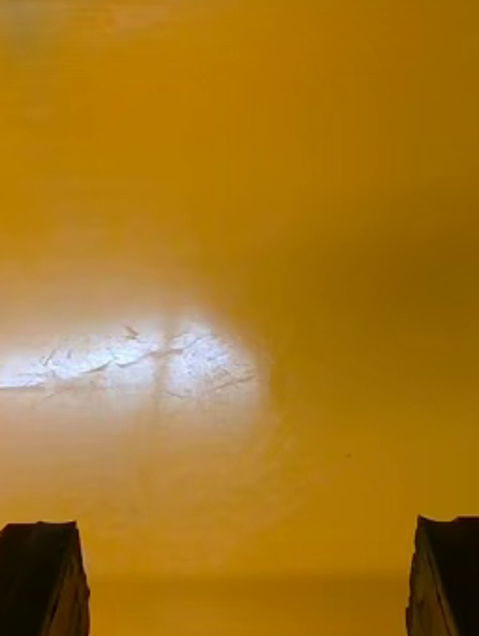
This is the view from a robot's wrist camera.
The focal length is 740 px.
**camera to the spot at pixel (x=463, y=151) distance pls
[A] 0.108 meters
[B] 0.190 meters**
B

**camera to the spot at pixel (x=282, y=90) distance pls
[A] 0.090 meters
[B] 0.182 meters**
B

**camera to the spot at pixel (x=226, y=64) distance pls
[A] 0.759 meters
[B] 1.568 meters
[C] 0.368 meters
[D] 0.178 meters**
D

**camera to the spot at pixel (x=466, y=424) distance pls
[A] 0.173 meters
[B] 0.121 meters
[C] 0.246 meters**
C

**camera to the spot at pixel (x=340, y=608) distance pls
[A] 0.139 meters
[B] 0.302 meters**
B

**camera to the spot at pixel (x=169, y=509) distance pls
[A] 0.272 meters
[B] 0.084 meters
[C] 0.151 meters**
A

